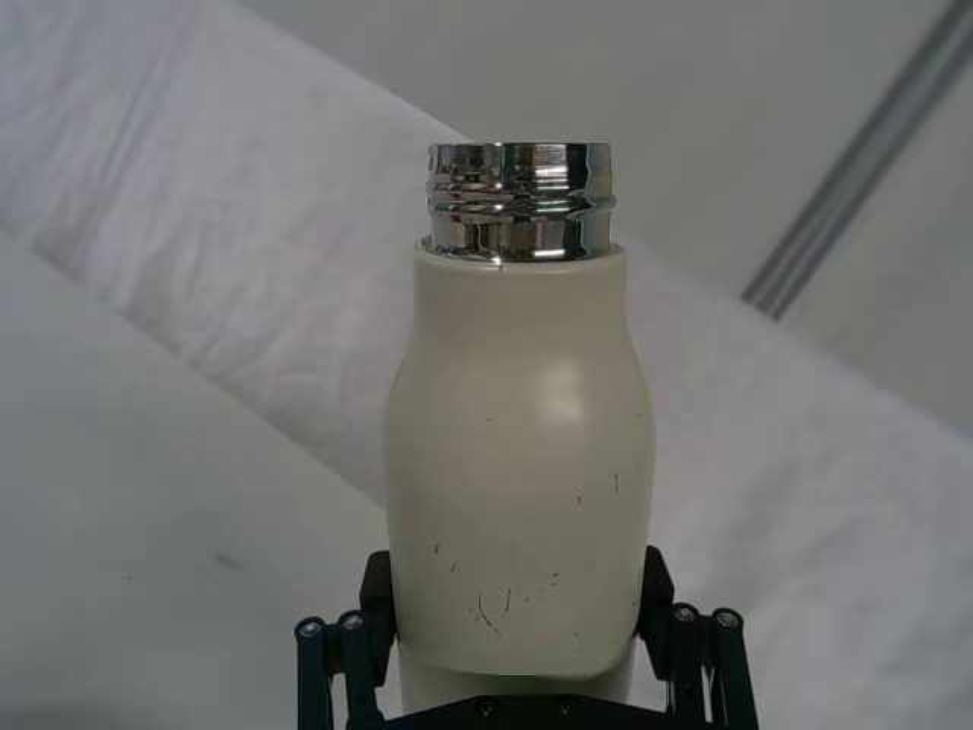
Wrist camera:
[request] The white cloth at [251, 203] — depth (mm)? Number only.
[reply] 581
